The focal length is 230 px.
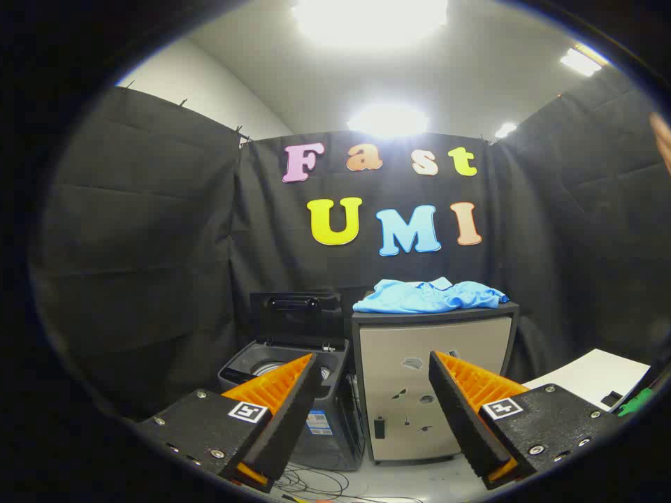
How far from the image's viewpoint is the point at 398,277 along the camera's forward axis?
4.082ft

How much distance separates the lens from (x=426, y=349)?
1.427ft

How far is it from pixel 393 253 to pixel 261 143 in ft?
4.039

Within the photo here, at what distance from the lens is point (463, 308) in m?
0.427

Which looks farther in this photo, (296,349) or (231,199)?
(231,199)

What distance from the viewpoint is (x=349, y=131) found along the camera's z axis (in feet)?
4.610

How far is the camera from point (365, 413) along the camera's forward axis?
1.575 feet

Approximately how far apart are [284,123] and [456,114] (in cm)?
225.8

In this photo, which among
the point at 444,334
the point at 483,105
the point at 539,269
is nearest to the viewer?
the point at 444,334

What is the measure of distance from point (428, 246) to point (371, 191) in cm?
51.3

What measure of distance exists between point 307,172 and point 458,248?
3.501 ft

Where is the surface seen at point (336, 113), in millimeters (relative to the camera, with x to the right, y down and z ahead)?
(-85, -2061, 2481)

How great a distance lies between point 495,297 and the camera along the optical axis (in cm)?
40.0

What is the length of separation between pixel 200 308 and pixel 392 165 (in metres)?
1.440

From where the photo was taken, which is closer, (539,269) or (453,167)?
(539,269)

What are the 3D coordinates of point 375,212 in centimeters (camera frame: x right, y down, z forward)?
(23.3, -26.6, 132.6)

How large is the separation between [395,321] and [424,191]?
112.5cm

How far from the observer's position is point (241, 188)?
1241 mm

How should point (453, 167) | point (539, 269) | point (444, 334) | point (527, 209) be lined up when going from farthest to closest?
1. point (453, 167)
2. point (527, 209)
3. point (539, 269)
4. point (444, 334)

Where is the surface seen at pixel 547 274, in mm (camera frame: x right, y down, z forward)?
(1075, 124, 794)

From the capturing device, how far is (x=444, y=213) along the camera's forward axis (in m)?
1.255

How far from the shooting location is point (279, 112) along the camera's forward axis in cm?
237.6

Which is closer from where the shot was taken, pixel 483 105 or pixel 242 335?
pixel 242 335
